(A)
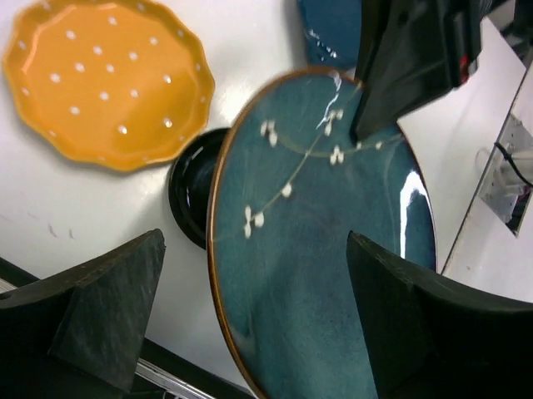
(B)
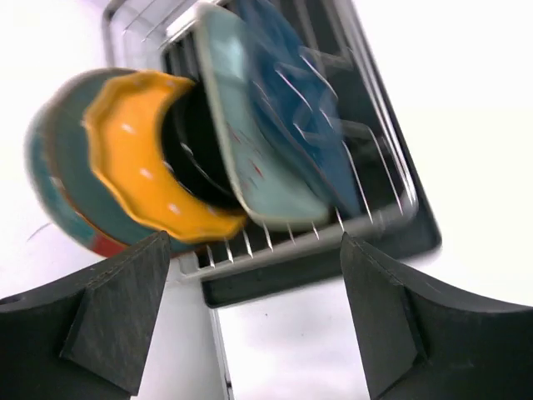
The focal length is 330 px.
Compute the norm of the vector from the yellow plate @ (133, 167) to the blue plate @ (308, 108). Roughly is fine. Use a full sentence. The distance from the yellow plate @ (133, 167) to the blue plate @ (308, 108) is 180 millimetres.
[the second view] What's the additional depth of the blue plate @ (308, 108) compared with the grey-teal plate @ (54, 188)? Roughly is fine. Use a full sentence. Along the viewing axis, the blue plate @ (308, 108) lies beyond the grey-teal plate @ (54, 188) by 47 millimetres.
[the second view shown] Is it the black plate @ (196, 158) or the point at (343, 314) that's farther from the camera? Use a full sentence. Between the black plate @ (196, 158) and the point at (343, 314), the more distant from the lens is the point at (343, 314).
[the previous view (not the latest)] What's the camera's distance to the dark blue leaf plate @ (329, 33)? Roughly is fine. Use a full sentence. The image puts the dark blue leaf plate @ (329, 33) at a depth of 439 millimetres.
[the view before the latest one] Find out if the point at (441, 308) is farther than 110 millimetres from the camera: Nope.
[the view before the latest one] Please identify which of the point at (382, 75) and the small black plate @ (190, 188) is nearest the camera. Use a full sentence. Of the point at (382, 75) and the small black plate @ (190, 188), the camera is closer to the point at (382, 75).
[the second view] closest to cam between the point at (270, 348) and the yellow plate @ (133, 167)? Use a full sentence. Of the point at (270, 348) and the yellow plate @ (133, 167), the one in front from the camera's view is the yellow plate @ (133, 167).
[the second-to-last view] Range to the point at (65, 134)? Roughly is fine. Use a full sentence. Measured from the camera, the point at (65, 134) is 316 millimetres away.
